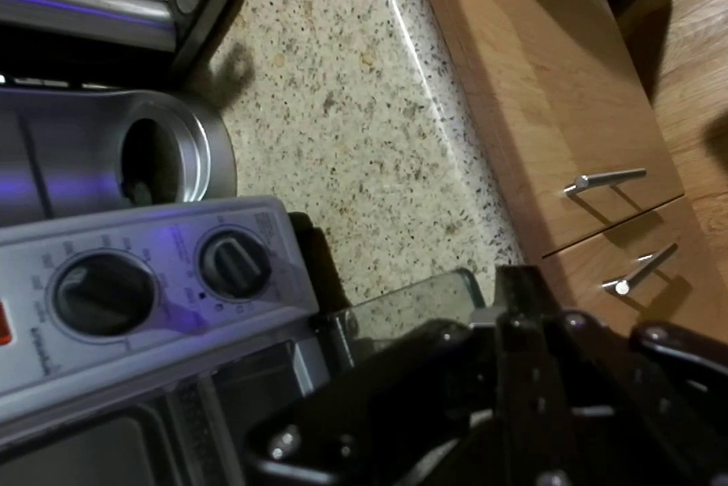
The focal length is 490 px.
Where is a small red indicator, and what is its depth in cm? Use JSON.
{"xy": [1, 322], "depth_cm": 20.2}
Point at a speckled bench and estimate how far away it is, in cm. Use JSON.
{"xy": [369, 156], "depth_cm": 30.5}
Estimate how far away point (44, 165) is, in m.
0.378
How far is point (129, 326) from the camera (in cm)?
22.6
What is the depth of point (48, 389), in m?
0.204
